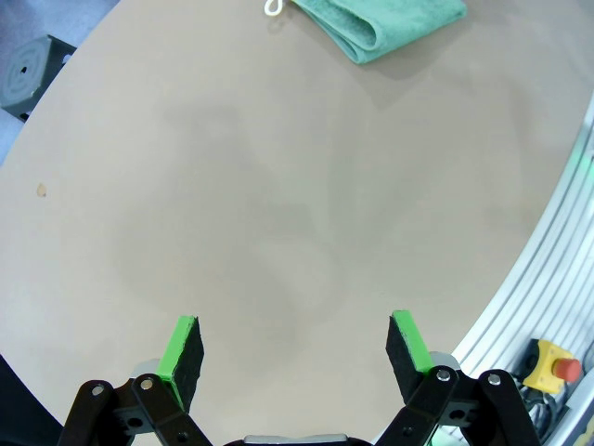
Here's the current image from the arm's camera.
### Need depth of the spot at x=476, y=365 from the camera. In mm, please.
453

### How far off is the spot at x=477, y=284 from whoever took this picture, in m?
0.324

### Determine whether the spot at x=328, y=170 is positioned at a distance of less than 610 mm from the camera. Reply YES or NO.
YES.

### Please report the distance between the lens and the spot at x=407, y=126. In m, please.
0.329

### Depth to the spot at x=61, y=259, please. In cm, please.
33.2

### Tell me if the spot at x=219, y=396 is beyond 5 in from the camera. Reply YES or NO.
YES.

